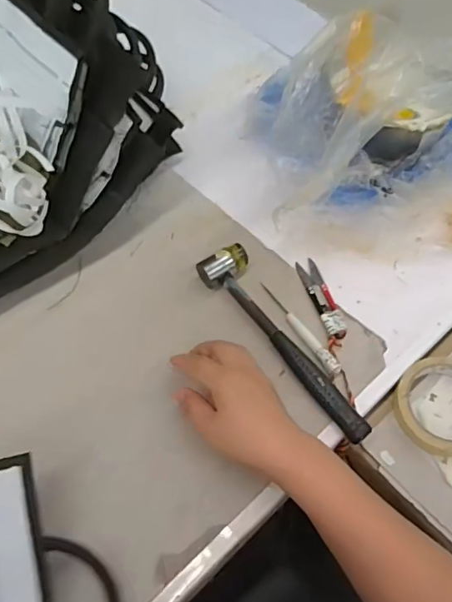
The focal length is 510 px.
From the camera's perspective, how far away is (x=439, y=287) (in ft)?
1.721

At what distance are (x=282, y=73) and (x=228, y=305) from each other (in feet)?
0.965

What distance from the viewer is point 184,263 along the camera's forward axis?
0.563m

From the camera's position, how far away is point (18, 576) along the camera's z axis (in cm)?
36.0

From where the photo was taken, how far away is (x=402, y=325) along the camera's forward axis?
1.651 ft

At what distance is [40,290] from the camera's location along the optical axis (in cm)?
54.9

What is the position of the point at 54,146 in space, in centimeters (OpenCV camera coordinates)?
(-15.7, -14.3, 51.1)

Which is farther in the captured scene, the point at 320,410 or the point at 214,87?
the point at 214,87

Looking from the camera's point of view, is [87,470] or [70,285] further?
[70,285]

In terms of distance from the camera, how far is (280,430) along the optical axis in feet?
1.265

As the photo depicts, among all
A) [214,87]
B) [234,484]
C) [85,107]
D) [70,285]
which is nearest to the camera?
[234,484]

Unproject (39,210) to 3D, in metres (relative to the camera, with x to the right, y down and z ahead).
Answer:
(-0.169, -0.082, 0.500)

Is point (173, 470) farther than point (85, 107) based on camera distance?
No

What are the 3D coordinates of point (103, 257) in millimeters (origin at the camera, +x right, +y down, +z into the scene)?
(-128, -45, 571)

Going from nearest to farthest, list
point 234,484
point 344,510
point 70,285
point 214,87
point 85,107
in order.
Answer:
1. point 344,510
2. point 234,484
3. point 85,107
4. point 70,285
5. point 214,87

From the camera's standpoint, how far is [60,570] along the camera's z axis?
0.370m

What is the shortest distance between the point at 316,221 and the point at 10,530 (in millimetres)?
412

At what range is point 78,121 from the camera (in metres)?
0.508

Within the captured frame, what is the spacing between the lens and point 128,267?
0.566 meters

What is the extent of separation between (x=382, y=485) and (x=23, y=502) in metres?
0.297

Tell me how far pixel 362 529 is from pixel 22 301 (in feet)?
1.305

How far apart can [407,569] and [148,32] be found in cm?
74.3

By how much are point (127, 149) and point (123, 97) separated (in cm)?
4.6
